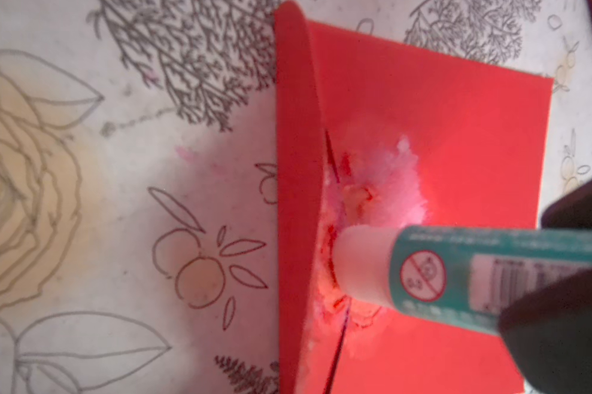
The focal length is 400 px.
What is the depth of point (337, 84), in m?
0.09
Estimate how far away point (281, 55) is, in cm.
8.6
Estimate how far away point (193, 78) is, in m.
0.08
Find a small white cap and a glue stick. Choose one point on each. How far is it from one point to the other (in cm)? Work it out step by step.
Small white cap: at (362, 251), depth ≈ 8.8 cm
Glue stick: at (449, 275), depth ≈ 7.1 cm
Difference across the image ≈ 1.3 cm
Depth difference = 8.8 − 7.1 = 1.7 cm
Total distance = √(difference across the image² + depth difference²) = √(1.3² + 1.7²) = 2.1 cm
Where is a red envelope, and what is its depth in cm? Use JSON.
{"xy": [386, 109], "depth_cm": 10.3}
